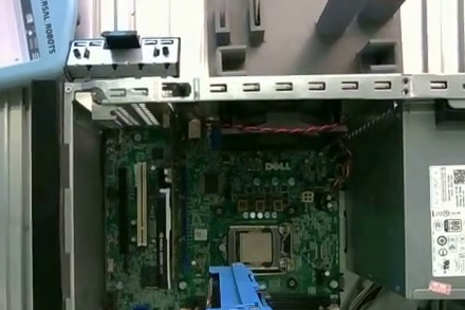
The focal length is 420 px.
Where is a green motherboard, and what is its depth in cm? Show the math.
Pixel: (199, 198)
Opposite edges: (106, 244), (339, 240)
Apparent span = sqrt((339 - 106)**2 + (244 - 240)**2) = 233 px
Physical span ~ 24.2 cm
Depth = focal length * physical span / apparent span = 420 * 24.2 / 233 = 43.6 cm
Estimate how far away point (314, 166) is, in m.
0.43
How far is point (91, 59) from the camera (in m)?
0.32
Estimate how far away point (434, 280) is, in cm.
29.0
